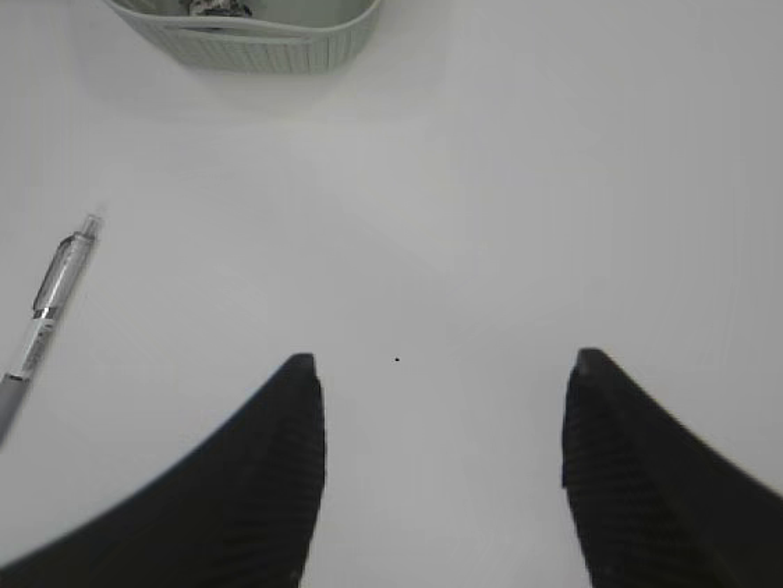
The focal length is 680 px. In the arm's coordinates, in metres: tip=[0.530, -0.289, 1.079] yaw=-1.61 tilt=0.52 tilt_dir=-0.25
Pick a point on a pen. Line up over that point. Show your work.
Pen: at (66, 266)
Spot straight below the gripper: (373, 307)
Gap right in the picture ≈ -0.175 m
Gap up in the picture ≈ 0.025 m
Picture right, in the arm's axes = (cos(yaw), sin(yaw)) = (cos(-1.61), sin(-1.61)) = (-0.039, -0.999)
Picture up, in the arm's axes = (-sin(yaw), cos(yaw)) = (0.999, -0.039)
Move = gap right × picture right + gap up × picture up = -0.175 × (-0.039, -0.999) + 0.025 × (0.999, -0.039) = (0.032, 0.174) m
Goal = tip + move = (0.530, -0.289) + (0.032, 0.174) = (0.562, -0.115) m
Length of the move = √(0.032² + 0.174²) = 0.177 m
Lined up already (within 0.02 m)? 0.177 ≥ 0.02, so no
